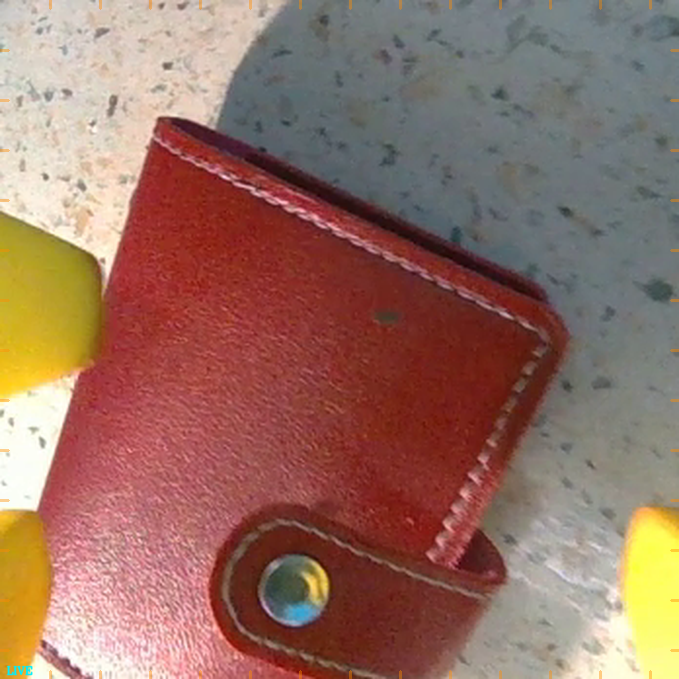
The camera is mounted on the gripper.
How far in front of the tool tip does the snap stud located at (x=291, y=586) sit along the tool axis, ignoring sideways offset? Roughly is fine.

9 millimeters.

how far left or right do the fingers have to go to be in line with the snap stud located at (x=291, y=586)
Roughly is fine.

6 millimeters to the left.

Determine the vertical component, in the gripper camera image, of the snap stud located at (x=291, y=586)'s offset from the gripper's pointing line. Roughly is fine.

17 millimeters down.

